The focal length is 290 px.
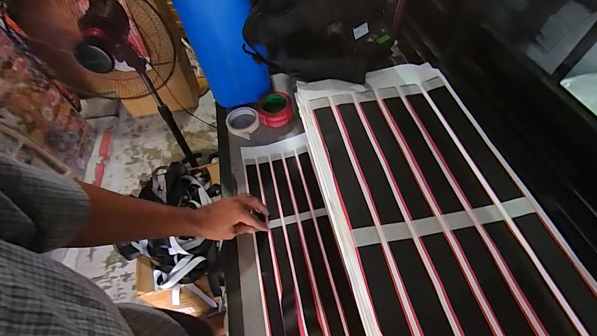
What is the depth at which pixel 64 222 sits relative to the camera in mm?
353

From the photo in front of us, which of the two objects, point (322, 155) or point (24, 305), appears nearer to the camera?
point (24, 305)

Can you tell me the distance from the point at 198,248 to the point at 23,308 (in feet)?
2.672

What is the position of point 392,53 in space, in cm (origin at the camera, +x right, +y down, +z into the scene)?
(16.0, -19.6, 50.5)

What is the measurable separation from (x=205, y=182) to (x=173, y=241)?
0.297 metres

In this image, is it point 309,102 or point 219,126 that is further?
point 219,126

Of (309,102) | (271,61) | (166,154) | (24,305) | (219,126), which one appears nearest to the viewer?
(24,305)

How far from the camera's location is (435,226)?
0.312 metres

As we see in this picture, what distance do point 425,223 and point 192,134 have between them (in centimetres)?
198.7

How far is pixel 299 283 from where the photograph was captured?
0.587 meters

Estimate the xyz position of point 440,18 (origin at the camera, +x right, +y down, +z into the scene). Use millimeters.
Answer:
(208, -218, 431)

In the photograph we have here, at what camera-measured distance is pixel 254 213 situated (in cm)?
63.4

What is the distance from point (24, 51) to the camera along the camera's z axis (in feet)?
5.556

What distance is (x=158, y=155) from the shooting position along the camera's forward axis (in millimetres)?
1991

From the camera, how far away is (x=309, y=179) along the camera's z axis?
0.778 metres

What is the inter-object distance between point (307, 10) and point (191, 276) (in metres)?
0.895

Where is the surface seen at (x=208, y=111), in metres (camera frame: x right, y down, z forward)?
(-0.661, -0.412, 2.161)

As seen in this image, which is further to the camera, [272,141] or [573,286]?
[272,141]

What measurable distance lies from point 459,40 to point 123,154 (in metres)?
2.192

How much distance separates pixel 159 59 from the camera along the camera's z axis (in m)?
1.149

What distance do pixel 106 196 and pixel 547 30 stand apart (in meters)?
0.709

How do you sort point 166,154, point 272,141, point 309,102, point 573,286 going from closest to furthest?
point 573,286 < point 309,102 < point 272,141 < point 166,154

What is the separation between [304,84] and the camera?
0.475m
